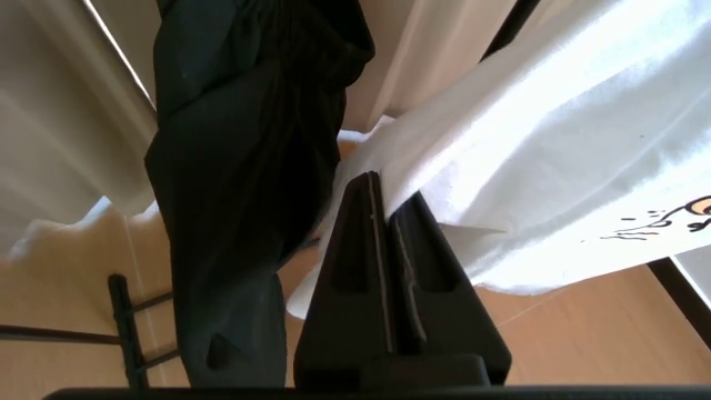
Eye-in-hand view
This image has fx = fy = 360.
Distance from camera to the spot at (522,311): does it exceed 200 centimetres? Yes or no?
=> No
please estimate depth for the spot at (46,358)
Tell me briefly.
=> Estimated at 97.4 centimetres.
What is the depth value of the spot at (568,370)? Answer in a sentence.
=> It's about 111.3 centimetres away.
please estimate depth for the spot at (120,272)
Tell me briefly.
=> Depth: 108.2 centimetres.
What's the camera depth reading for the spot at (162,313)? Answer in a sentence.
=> I'd estimate 105.3 centimetres.
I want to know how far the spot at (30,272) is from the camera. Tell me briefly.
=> Roughly 104.0 centimetres.
